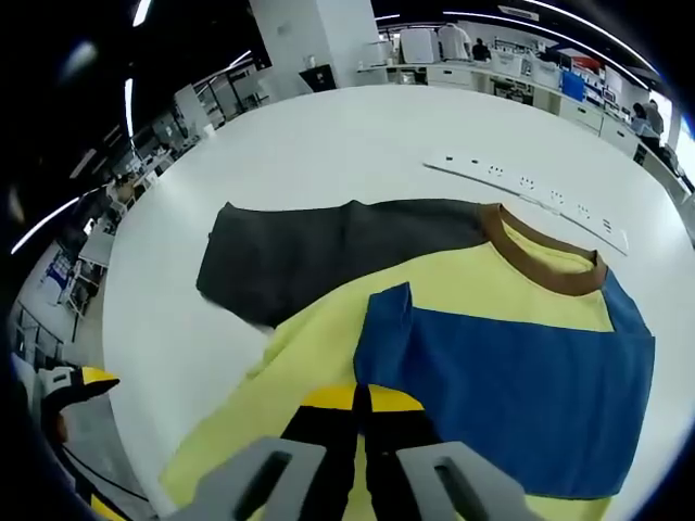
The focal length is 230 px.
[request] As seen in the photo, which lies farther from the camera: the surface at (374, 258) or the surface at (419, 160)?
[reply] the surface at (419, 160)
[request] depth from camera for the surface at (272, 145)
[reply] 423 mm
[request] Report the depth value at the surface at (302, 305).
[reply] 170 mm
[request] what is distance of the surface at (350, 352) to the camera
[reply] 140 mm
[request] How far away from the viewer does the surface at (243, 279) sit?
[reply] 191 mm
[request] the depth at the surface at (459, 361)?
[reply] 123 mm
